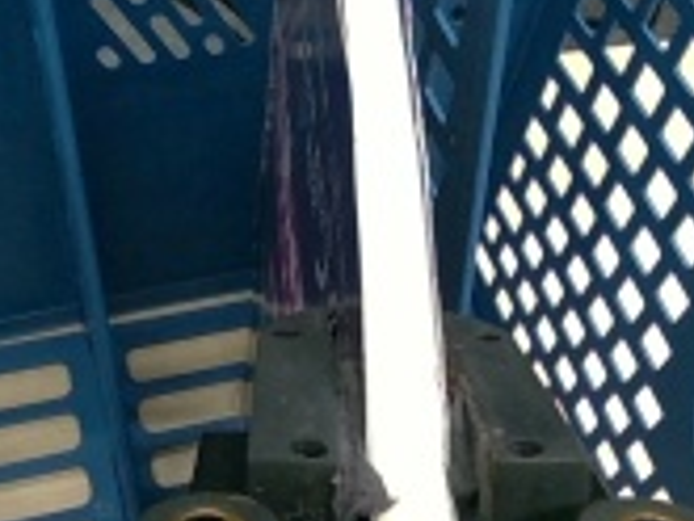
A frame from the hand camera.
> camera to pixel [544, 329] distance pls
~36.0 centimeters
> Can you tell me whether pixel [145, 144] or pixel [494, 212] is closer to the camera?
Pixel [145, 144]
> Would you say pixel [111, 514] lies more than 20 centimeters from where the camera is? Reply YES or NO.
YES
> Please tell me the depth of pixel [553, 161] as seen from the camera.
~33.2 centimeters
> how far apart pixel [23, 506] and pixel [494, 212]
~21.9 centimeters
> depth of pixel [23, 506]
~33.3 centimeters
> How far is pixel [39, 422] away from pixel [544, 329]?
~20.2 centimeters
